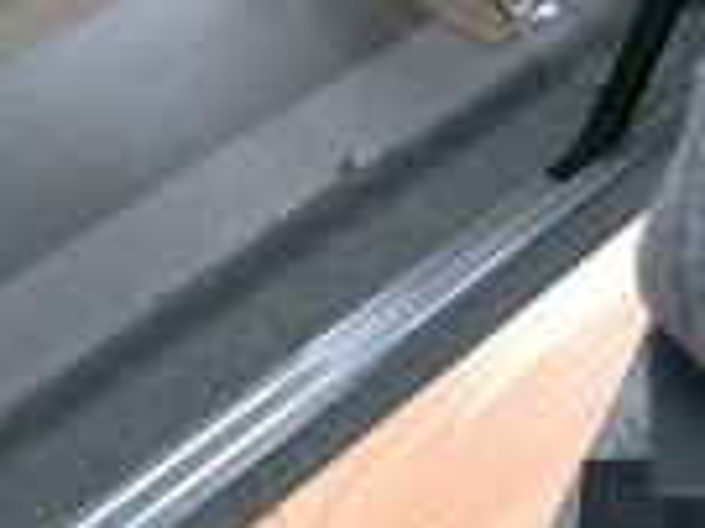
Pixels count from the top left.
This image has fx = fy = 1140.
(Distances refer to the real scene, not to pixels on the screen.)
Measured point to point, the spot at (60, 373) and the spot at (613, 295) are 3.4 feet apart.
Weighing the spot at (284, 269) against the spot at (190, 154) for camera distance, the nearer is the spot at (284, 269).
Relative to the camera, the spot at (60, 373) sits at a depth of 4.6 feet.
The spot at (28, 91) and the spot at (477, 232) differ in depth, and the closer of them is the spot at (477, 232).
